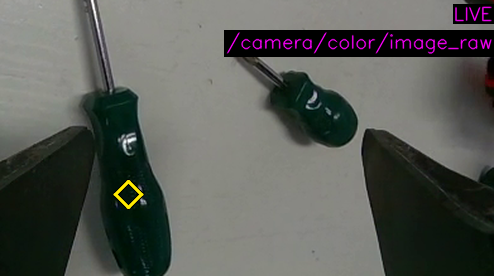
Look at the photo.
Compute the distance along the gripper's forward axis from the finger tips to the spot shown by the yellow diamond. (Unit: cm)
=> 2.3
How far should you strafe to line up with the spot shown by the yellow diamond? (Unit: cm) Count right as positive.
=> -4.8
